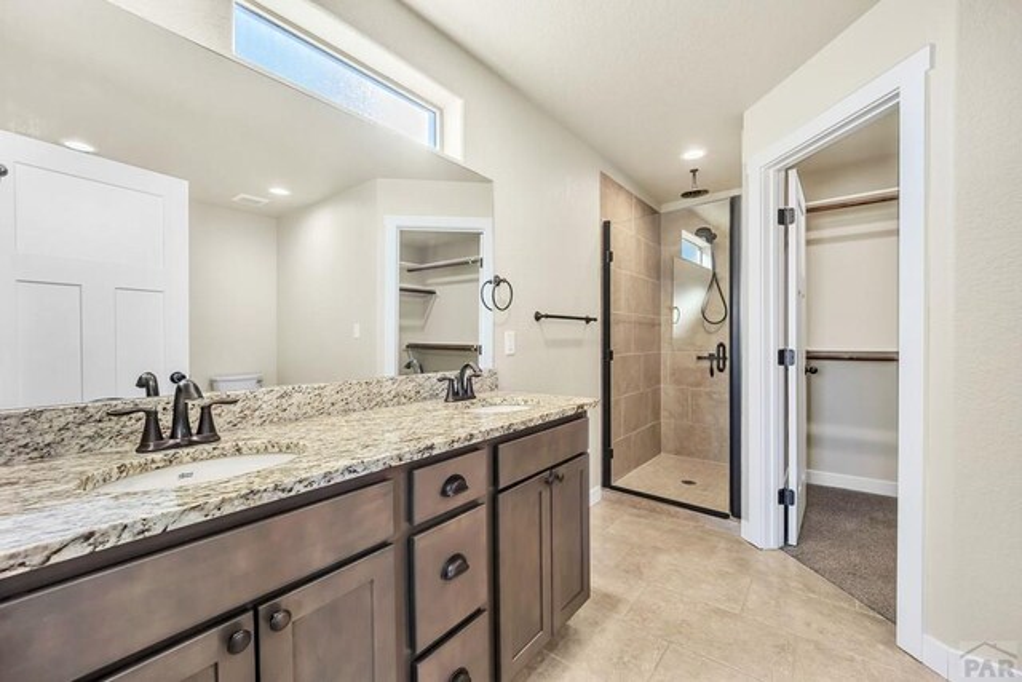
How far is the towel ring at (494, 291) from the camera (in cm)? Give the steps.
Opposite edges: (496, 274), (496, 312)
Real size ≈ 19.2 cm
Size in pixels = 312 − 274 = 38 px
Focal length ≈ 440 px
Distance from the camera = focal length × real size ÷ size in pixels = 440 × 19.2 ÷ 38 = 222.3 cm
